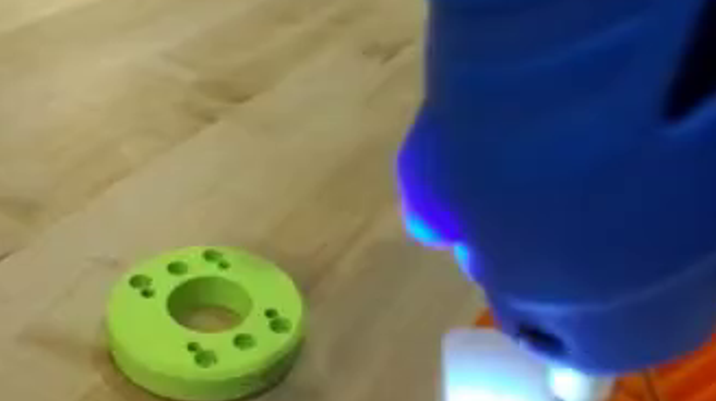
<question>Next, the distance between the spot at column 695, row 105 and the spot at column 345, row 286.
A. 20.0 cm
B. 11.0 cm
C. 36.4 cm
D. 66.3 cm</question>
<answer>C</answer>
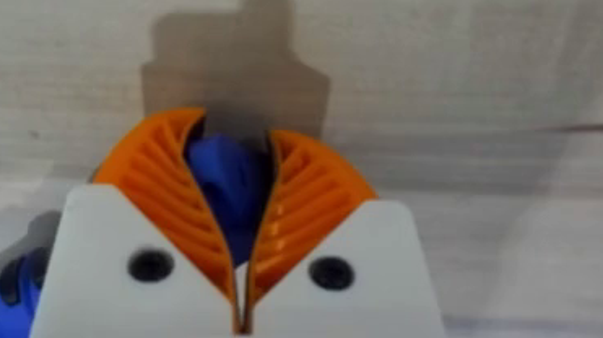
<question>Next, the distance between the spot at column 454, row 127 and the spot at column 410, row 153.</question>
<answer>1.8 cm</answer>
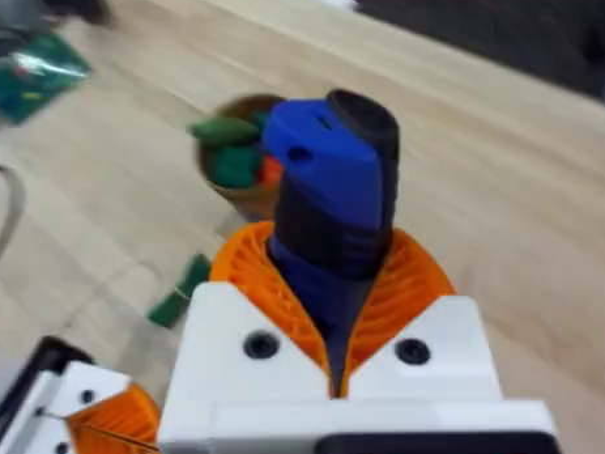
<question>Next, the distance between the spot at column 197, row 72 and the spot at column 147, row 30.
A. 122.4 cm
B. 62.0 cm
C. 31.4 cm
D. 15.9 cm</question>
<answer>D</answer>
